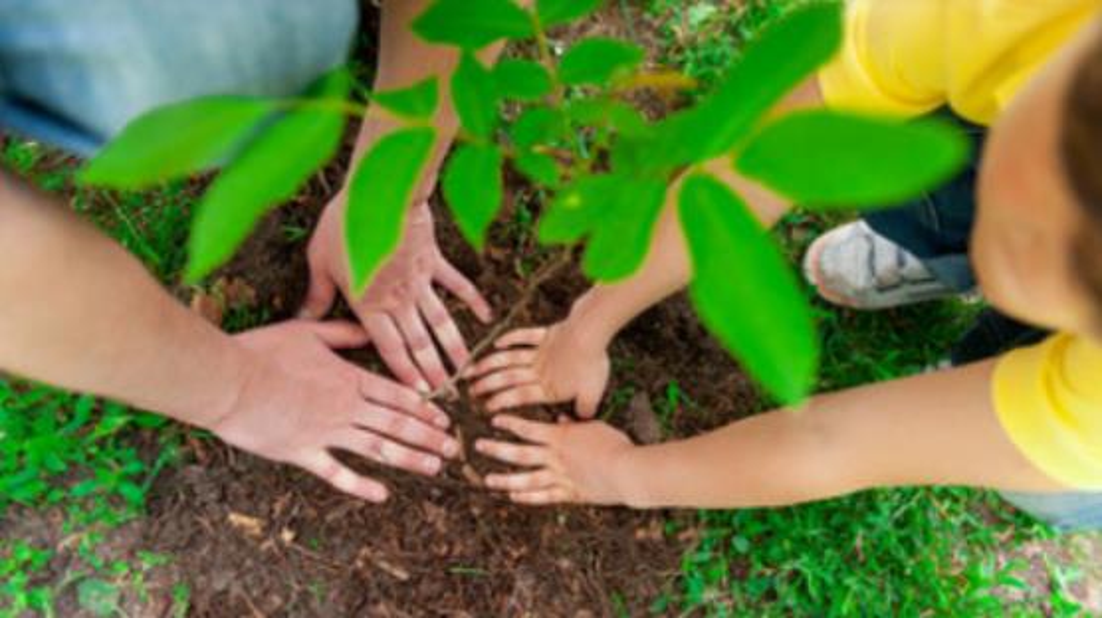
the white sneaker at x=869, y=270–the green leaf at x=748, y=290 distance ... 0.8 m
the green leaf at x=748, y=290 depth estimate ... 0.8 m
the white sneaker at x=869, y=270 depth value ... 1.6 m
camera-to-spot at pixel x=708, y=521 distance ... 1.6 m
